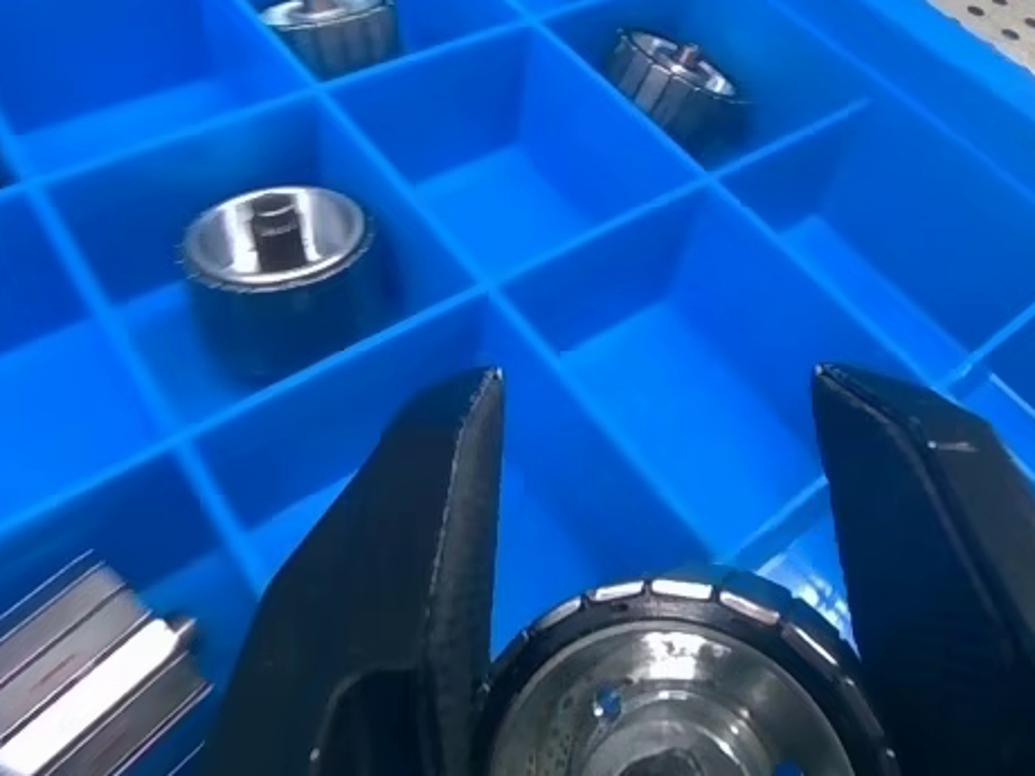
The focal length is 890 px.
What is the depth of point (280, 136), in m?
0.171
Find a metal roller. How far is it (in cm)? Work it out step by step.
Position in the image: (667, 77)
Endpoints: (622, 32), (734, 143)
Span in pixels = sqrt((734 - 622)**2 + (143 - 32)**2) = 158 px
Real span ~ 3.7 cm
Distance = focal length * real span / span in pixels = 890 * 3.7 / 158 = 20.8 cm
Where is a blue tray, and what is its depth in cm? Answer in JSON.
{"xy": [658, 376], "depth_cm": 18.2}
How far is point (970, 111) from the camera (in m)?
0.177
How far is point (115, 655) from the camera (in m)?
0.107
